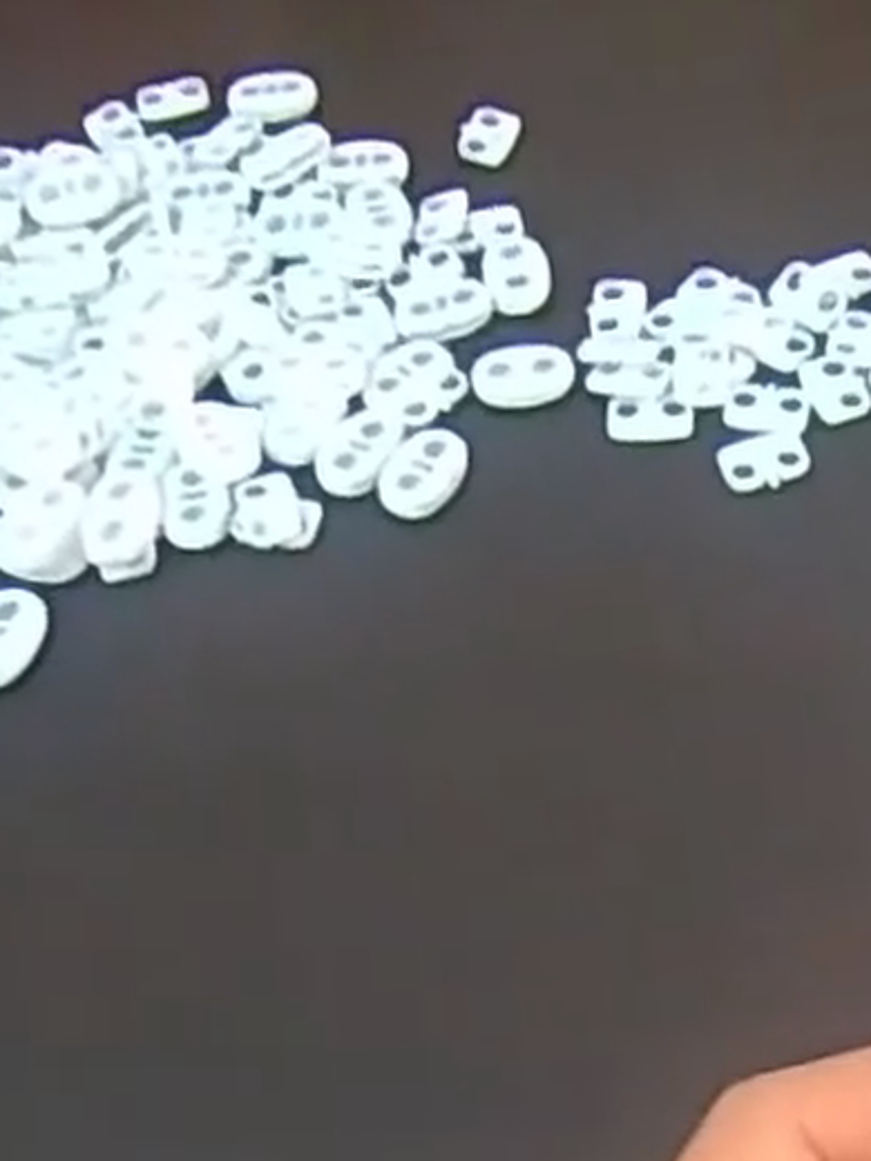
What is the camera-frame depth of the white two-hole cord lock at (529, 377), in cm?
39.1
